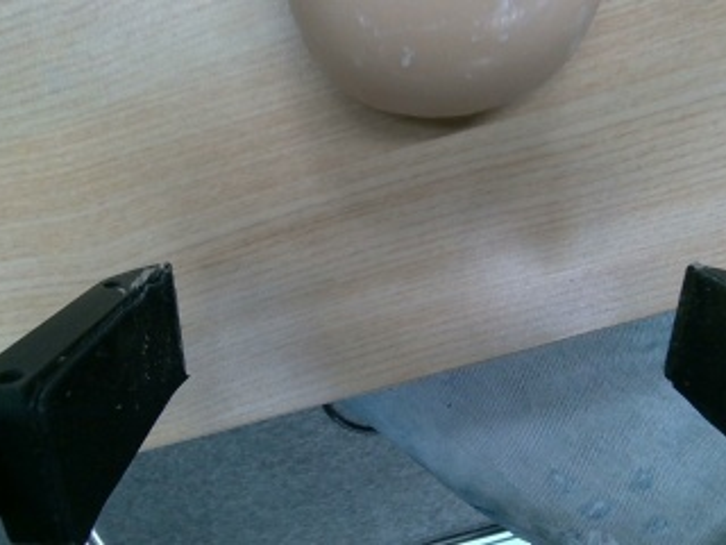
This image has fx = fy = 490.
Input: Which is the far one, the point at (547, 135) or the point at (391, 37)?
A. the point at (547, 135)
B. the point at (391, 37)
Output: A
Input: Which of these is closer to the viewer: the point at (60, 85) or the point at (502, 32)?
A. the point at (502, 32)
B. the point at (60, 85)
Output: A
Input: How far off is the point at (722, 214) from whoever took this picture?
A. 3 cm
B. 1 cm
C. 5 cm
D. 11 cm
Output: D
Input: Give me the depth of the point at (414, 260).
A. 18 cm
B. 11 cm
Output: B
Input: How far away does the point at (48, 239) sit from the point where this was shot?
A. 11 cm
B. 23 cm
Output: A
